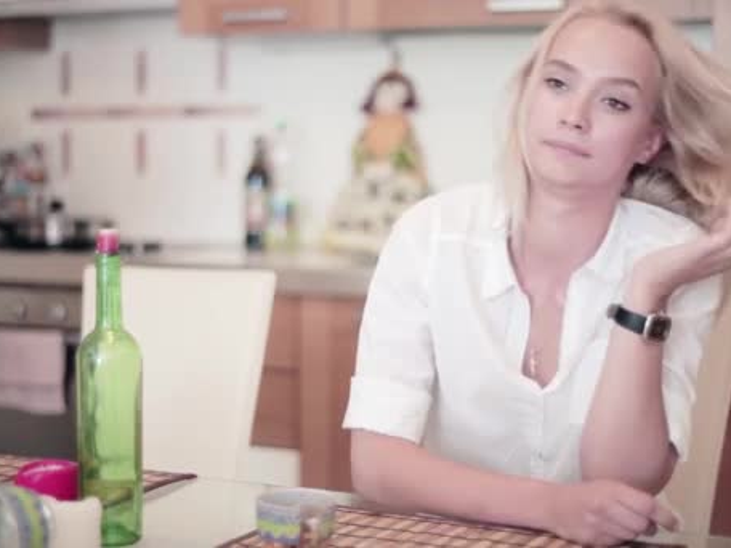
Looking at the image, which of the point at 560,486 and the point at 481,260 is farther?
the point at 481,260

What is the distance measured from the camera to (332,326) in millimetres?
3118

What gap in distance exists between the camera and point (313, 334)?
314 cm

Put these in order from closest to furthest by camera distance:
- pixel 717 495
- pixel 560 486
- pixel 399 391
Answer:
1. pixel 560 486
2. pixel 399 391
3. pixel 717 495

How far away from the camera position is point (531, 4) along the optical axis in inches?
123

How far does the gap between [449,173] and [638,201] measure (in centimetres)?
169

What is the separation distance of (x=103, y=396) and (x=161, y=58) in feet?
8.53

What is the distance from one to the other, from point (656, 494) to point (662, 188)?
43 centimetres

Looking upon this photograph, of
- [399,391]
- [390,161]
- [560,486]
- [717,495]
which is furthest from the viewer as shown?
[390,161]

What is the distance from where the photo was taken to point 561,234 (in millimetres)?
1810

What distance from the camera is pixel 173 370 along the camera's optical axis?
2.06m

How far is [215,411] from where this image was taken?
2006 millimetres

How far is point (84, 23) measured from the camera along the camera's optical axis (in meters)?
3.94

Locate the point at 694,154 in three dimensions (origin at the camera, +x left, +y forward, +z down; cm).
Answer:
(-45, 183, -16)

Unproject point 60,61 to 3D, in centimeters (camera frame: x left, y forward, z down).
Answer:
(91, 399, -64)

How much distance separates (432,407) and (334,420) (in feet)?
4.27

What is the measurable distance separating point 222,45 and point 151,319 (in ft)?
5.96

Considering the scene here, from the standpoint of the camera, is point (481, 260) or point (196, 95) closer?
point (481, 260)

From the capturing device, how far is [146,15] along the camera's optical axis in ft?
12.7

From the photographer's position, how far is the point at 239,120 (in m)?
3.76

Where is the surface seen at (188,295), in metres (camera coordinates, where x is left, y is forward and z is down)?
(0.28, 2.09, 0.03)

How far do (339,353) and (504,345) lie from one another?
52.9 inches

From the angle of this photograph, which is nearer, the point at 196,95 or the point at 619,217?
the point at 619,217
